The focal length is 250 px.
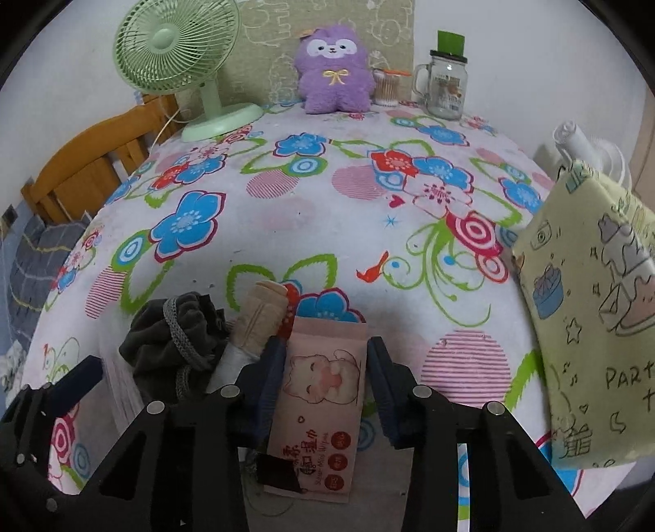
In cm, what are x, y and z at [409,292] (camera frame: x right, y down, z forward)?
(5.2, 0.7, 14.9)

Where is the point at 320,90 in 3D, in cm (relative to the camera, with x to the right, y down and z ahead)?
(-0.8, -32.5, 34.3)

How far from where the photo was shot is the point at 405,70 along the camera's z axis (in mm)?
393

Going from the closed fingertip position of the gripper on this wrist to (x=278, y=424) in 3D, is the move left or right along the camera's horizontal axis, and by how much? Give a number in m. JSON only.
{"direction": "left", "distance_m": 0.022}

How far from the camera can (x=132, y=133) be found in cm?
42.5

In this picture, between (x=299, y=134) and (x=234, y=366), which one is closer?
(x=234, y=366)

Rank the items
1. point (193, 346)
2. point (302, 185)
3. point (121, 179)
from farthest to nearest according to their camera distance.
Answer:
1. point (121, 179)
2. point (302, 185)
3. point (193, 346)

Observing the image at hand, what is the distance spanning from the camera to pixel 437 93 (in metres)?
0.334

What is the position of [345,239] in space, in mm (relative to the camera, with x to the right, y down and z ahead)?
(15, -29, 179)

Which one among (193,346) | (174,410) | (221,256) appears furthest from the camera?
(221,256)

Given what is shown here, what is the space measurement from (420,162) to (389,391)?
0.256 metres

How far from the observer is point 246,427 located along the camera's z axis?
0.213ft

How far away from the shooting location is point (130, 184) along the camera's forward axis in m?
0.295

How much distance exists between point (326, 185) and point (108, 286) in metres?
0.228

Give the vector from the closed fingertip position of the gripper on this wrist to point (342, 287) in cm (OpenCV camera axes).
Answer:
(0.9, -3.2, 2.5)

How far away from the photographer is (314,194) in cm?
21.5

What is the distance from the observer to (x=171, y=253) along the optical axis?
0.185 meters

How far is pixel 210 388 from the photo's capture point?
0.337ft

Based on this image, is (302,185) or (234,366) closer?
(234,366)

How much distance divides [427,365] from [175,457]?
122mm

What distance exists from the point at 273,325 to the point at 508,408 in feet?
0.449

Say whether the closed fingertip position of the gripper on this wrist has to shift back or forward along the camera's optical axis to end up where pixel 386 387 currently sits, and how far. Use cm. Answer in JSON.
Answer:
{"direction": "back", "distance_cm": 4.7}

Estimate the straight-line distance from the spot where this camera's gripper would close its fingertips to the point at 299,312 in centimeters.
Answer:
3.0

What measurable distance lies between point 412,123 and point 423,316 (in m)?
0.355

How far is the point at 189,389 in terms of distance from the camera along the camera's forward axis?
100 millimetres

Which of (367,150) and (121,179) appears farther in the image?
(121,179)

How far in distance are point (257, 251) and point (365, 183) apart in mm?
120
